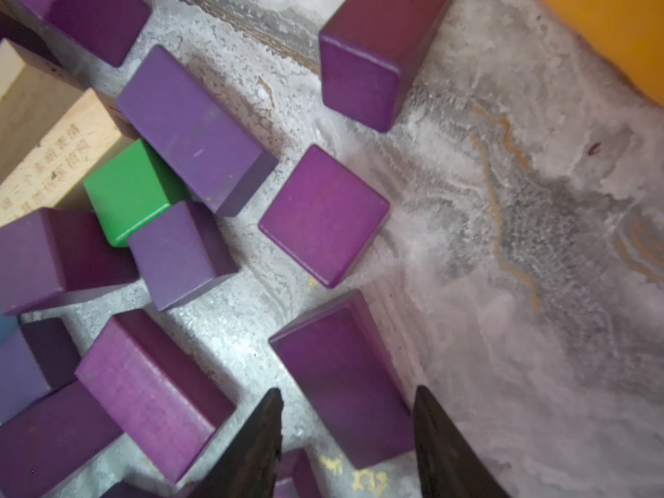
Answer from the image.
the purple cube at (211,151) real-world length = 2.4 inches
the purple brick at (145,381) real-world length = 2.3 inches
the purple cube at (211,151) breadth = 1.1 inches
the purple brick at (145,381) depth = 4.2 inches
